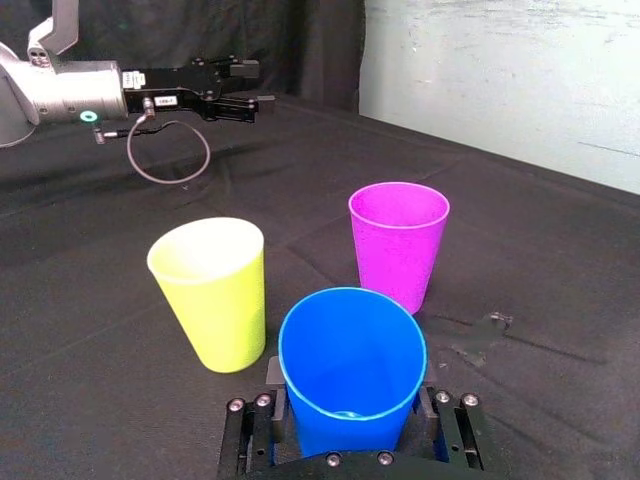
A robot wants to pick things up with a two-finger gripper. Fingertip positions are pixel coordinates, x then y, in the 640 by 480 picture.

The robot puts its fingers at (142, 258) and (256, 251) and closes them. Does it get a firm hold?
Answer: No

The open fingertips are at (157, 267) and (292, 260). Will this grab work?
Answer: Yes

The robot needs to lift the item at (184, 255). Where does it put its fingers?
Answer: [[142, 307], [285, 269]]

